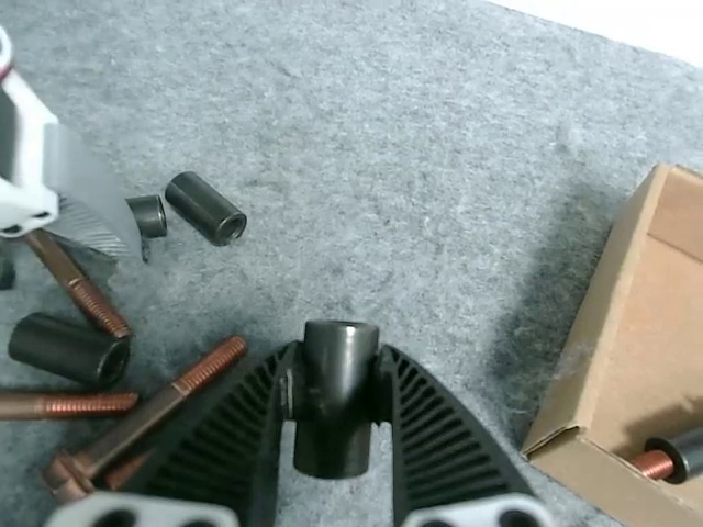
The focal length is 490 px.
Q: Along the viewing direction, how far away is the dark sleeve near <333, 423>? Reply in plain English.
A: That's 4.5in.
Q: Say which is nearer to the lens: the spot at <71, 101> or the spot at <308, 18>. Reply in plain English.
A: It looks like the spot at <71, 101> is nearer.
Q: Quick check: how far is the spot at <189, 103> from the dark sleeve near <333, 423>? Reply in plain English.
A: It's about 7.9in.
